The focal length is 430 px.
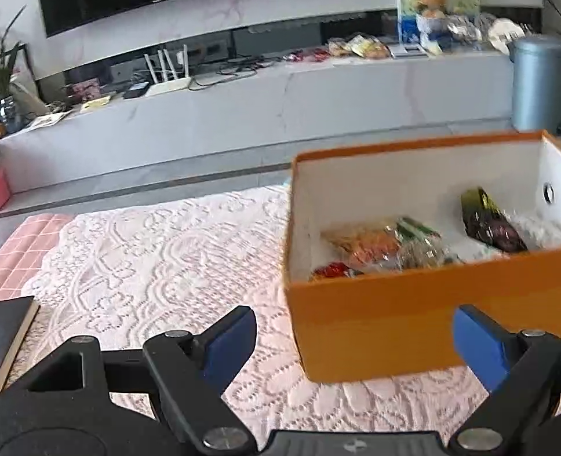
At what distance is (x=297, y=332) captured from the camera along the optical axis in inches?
12.26

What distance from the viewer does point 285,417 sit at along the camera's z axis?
1.074 ft

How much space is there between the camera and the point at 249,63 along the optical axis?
1.843 meters

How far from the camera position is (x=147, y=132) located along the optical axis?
5.880 ft

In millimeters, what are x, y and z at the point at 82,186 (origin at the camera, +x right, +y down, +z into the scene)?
(-929, -179, 1854)

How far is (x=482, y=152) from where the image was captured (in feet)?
1.428

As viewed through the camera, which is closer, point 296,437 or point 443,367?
point 296,437

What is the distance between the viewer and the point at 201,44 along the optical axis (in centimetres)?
182.2

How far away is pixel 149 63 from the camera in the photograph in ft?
6.023

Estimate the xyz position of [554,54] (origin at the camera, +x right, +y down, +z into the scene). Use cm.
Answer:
(102.9, -67.1, 131.1)

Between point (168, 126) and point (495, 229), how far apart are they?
1595 millimetres

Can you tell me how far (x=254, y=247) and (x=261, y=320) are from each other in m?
0.127

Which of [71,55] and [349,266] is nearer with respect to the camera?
[349,266]

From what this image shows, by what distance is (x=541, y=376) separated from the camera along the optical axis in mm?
71

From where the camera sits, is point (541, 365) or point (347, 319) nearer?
point (541, 365)

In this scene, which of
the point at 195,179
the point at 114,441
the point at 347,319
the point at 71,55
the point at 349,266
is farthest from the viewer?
the point at 71,55

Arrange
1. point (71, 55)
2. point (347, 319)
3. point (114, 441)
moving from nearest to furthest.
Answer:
point (114, 441), point (347, 319), point (71, 55)

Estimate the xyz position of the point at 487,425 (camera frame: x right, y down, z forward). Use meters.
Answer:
(0.033, 0.034, 0.061)

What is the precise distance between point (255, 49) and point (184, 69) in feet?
1.126

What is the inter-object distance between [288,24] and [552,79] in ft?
3.831

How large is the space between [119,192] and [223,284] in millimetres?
1414

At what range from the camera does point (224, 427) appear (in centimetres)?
6.7

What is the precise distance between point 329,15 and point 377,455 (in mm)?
1988
